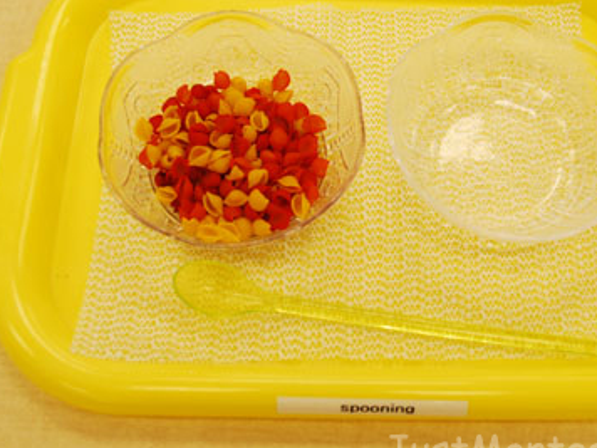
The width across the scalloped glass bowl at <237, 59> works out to 12.6 centimetres.
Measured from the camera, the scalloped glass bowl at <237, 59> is 42.2 centimetres away.
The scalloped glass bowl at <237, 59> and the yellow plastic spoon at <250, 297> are 12.4 centimetres apart.
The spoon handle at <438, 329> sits 37.1 centimetres from the camera.
